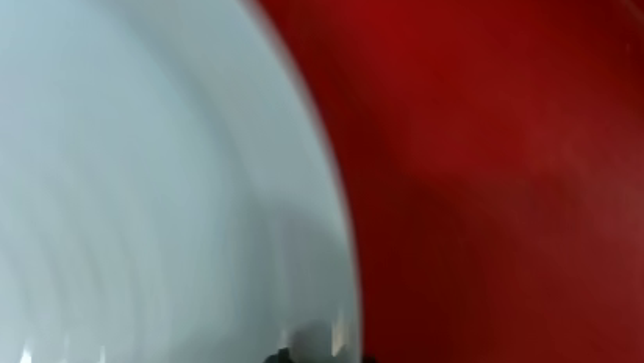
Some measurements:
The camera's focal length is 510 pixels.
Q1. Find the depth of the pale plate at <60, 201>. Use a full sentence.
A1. The distance between the camera and the pale plate at <60, 201> comes out to 10.2 cm.

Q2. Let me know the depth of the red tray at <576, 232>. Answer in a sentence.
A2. From where the picture was taken, the red tray at <576, 232> is about 10.2 cm away.

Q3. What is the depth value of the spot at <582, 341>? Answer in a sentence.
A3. The distance from the camera to the spot at <582, 341> is 10.2 cm.

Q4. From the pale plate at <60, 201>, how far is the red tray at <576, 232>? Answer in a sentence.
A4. The direct distance between the pale plate at <60, 201> and the red tray at <576, 232> works out to 10.5 cm.

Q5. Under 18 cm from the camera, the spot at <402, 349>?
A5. Yes

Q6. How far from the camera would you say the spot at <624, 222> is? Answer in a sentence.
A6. Measured from the camera, the spot at <624, 222> is 10.3 cm away.

